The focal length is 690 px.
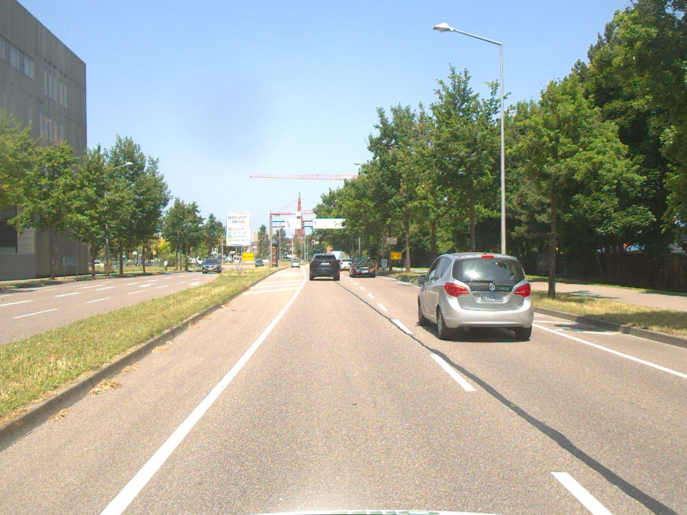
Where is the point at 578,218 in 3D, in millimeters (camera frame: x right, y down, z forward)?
(10538, -1686, 31020)

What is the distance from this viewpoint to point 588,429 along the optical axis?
6.22m

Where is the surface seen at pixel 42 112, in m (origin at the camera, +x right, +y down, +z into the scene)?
(-29.25, -13.47, 67.42)

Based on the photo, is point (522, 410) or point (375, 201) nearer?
point (522, 410)

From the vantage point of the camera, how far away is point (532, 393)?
7.77 m

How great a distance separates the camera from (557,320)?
16.7m

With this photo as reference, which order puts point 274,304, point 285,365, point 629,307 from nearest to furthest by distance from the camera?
point 285,365 → point 629,307 → point 274,304

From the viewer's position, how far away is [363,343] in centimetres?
1208

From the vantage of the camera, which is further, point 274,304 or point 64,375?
point 274,304

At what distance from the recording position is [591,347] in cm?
1175

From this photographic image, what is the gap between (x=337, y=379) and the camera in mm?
8655

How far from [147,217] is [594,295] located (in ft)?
185

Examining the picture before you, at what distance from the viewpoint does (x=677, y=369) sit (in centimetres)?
948

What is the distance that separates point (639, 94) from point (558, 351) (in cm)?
492

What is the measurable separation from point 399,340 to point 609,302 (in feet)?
34.4

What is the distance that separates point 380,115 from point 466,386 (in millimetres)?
45216

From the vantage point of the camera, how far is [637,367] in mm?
9674

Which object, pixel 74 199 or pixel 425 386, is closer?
pixel 425 386

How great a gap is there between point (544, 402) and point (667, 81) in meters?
7.70

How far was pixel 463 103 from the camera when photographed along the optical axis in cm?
3227

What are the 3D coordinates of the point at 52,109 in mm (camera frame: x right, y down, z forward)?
(-29477, -14291, 70228)

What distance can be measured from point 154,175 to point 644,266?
5065cm

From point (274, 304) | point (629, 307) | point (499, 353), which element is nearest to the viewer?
point (499, 353)
